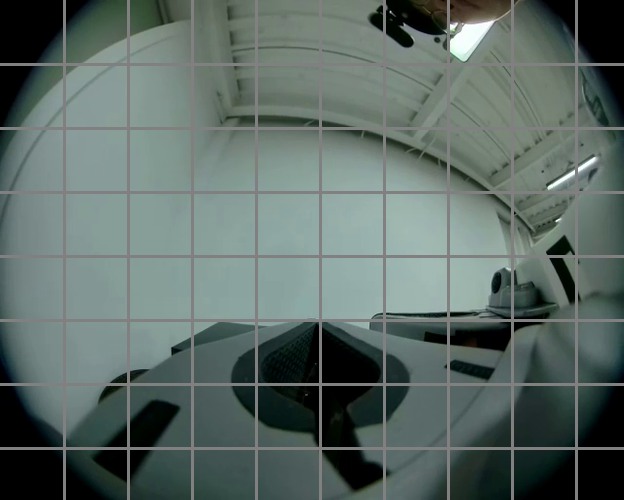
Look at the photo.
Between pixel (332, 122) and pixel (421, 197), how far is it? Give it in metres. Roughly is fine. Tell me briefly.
Close to 1.14 metres.

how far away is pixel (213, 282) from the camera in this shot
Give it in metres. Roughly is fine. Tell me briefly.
It's 0.77 metres away.

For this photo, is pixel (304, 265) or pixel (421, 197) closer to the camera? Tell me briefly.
pixel (304, 265)

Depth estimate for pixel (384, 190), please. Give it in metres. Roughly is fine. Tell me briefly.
1.15 metres, roughly.

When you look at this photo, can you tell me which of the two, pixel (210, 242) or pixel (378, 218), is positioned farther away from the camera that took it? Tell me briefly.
That would be pixel (378, 218).

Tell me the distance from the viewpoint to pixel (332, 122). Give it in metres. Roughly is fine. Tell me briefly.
1.16 metres.

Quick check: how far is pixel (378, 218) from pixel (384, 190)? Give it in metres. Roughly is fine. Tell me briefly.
Around 0.30 metres.

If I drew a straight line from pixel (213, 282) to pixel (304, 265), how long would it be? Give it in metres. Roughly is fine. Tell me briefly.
About 0.57 metres.

